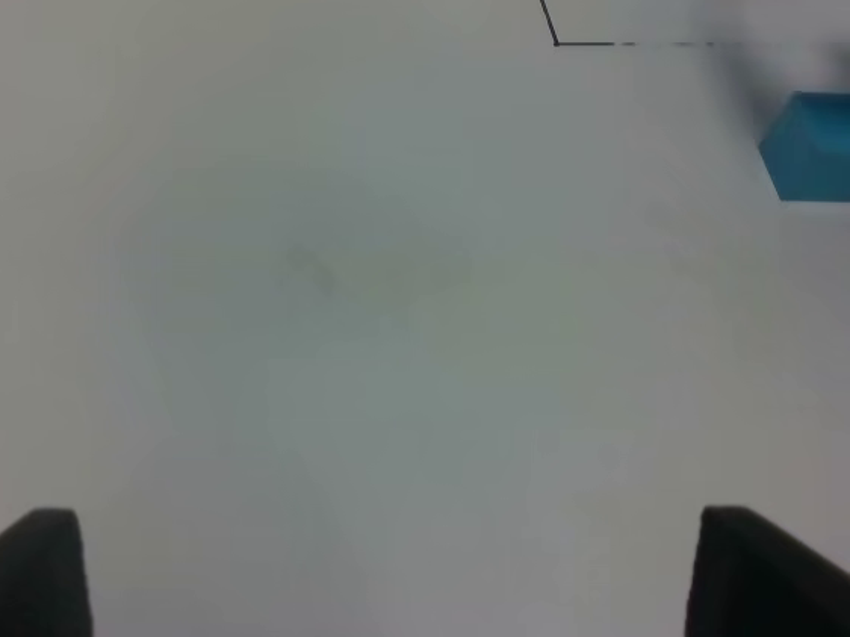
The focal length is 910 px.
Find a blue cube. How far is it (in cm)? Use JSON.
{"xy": [808, 147], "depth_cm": 44.4}
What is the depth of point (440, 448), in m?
0.368
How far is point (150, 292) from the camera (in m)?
0.399
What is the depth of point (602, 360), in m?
0.402
